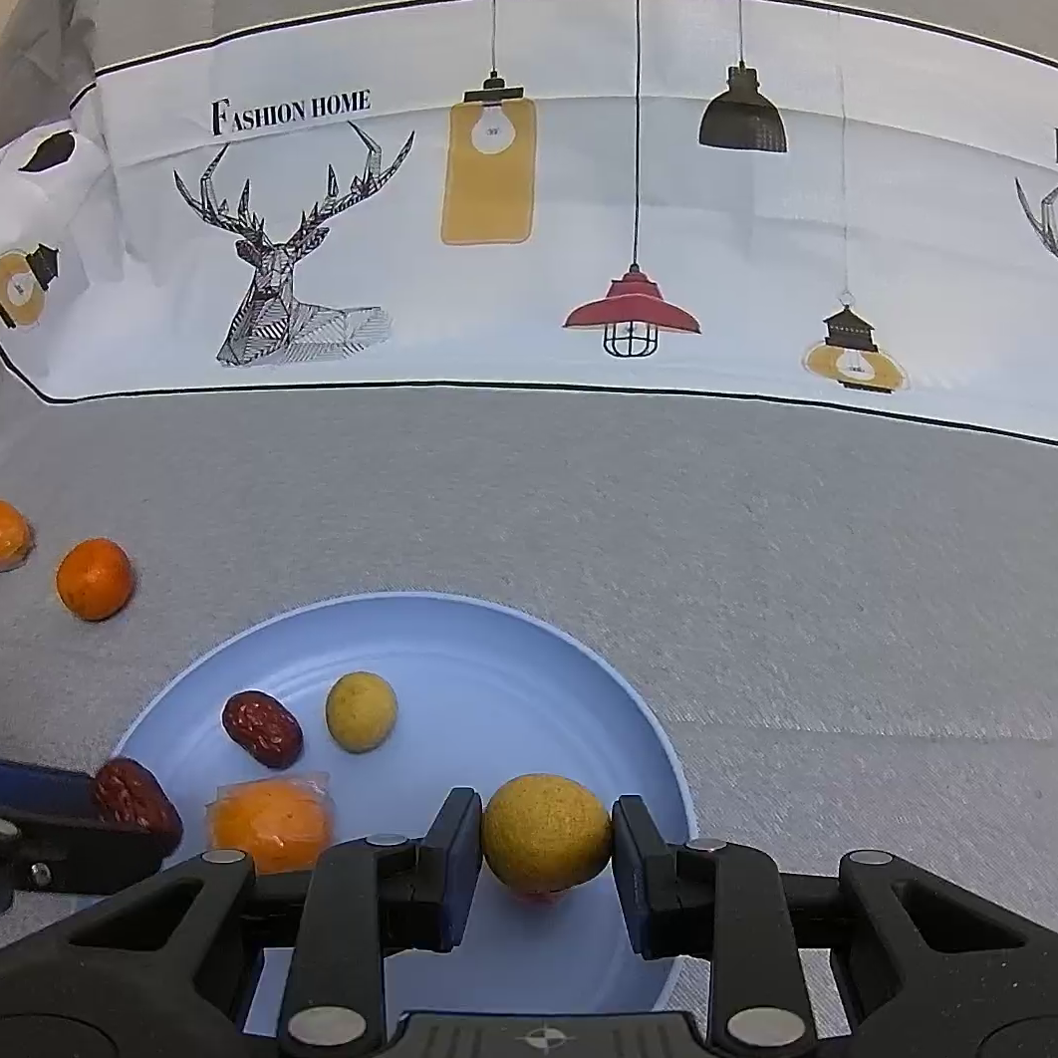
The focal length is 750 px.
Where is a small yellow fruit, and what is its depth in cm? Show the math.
Pixel: (362, 711)
Edge pixels: (361, 671), (361, 753)
Span in the image = 753 − 671 = 82 px
Actual span ≈ 2.8 cm
Depth = focal length × actual span ÷ span in the image = 750 × 2.8 ÷ 82 = 25.6 cm
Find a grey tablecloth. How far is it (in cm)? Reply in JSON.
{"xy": [855, 617], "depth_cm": 29.2}
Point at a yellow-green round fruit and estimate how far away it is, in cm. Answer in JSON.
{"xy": [546, 833], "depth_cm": 13.5}
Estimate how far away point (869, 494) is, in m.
0.340
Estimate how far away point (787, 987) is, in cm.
6.4
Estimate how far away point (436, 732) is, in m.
0.260
